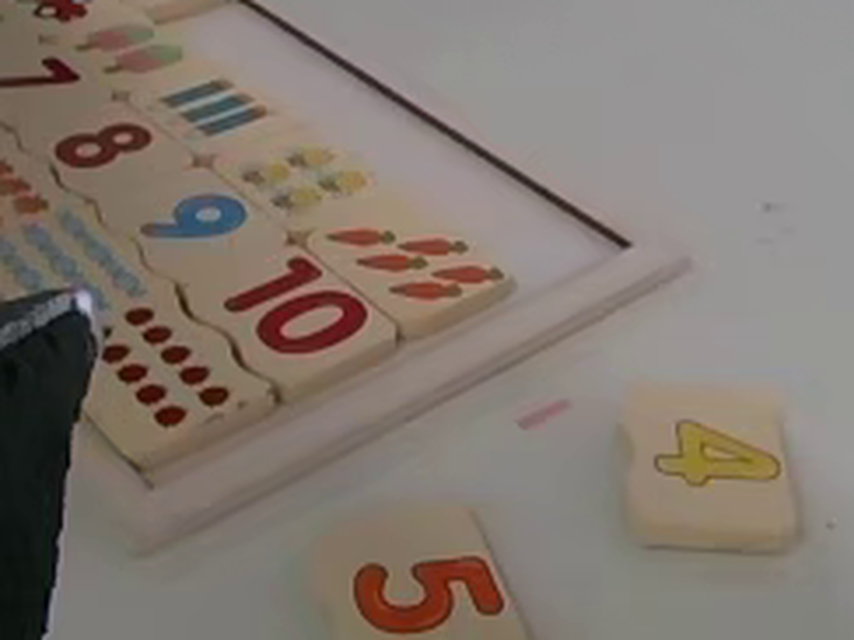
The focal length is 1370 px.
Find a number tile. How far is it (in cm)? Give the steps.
Pixel: (407, 585)
Edge pixels: (329, 637), (506, 584)
Span in the image = √((506 − 329)² + (637 − 584)²) = 185 px
Actual span ≈ 2.8 cm
Distance = focal length × actual span / span in the image = 1370 × 2.8 / 185 = 20.7 cm
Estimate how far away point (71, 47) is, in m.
0.340
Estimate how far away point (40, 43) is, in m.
0.339
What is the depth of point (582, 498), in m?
0.226
